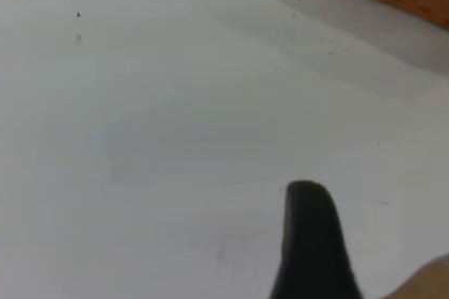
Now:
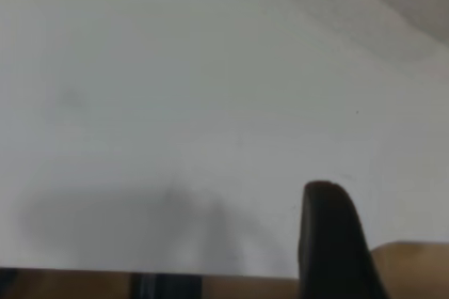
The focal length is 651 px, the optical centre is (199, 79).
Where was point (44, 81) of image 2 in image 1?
[94, 159]
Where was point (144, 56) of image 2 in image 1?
[179, 124]
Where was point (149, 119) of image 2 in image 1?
[191, 176]
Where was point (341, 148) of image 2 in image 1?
[371, 177]
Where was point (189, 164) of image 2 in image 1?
[233, 212]
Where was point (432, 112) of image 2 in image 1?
[447, 134]
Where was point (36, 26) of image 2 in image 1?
[83, 114]
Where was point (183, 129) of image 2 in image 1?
[223, 181]
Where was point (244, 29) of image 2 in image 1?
[263, 89]
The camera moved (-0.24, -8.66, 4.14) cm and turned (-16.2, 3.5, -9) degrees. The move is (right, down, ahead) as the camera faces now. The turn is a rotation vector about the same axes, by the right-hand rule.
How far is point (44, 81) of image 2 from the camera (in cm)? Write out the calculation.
In image 1: (94, 159)
Lens distortion: small
Corrected for the turn = (94, 159) rotated by (16.2, -3.5, 9) degrees = (55, -47)
Shift in y = -47 − 81 = -128 px
Pixels from centre = -47 − 79 = -126 px
Depth = (focal length × move down − pixels from centre × move ahead) / shift = (651 × (-8.66) − (-126) × 4.14) / (-128) = (-5637.66 − (-521.64)) / (-128) = -5116.02 / (-128) = 40.0 cm
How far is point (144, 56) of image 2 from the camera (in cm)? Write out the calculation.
In image 1: (179, 124)
Lens distortion: small
Corrected for the turn = (179, 124) rotated by (16.2, -3.5, 9) degrees = (146, -69)
Shift in y = -69 − 56 = -125 px
Pixels from centre = -69 − 79 = -148 px
Depth = (focal length × move down − pixels from centre × move ahead) / shift = (651 × (-8.66) − (-148) × 4.14) / (-125) = (-5637.66 − (-612.72)) / (-125) = -5024.94 / (-125) = 40.2 cm
